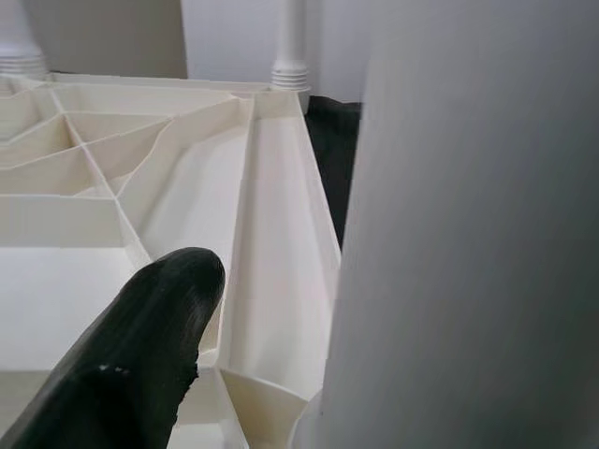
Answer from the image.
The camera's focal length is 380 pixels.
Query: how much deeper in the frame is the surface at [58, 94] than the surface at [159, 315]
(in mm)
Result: 315 millimetres
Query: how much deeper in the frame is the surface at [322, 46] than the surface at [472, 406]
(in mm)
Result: 416 millimetres
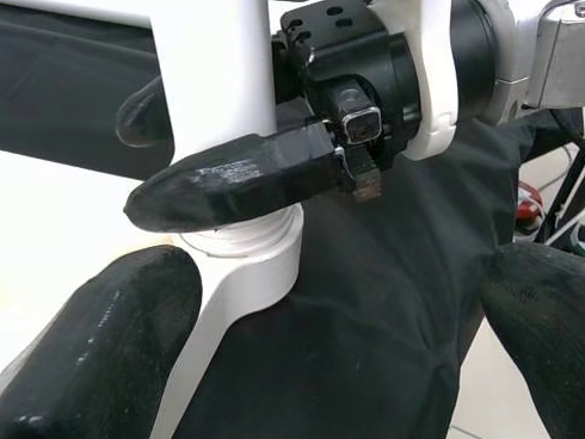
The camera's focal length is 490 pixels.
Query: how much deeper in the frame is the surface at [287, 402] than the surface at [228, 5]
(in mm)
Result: 50 millimetres
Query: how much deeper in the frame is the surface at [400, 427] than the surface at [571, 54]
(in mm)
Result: 32 millimetres
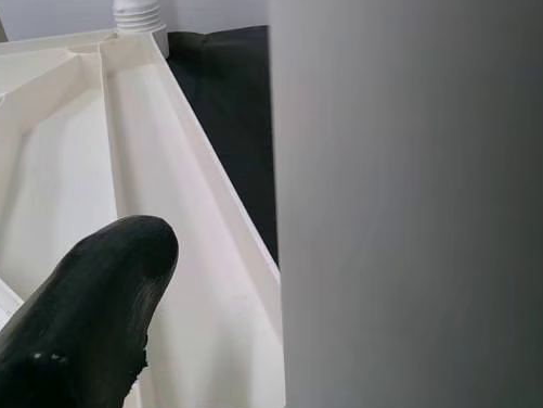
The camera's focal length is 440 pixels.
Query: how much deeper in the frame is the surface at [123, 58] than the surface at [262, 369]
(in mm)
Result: 257 millimetres
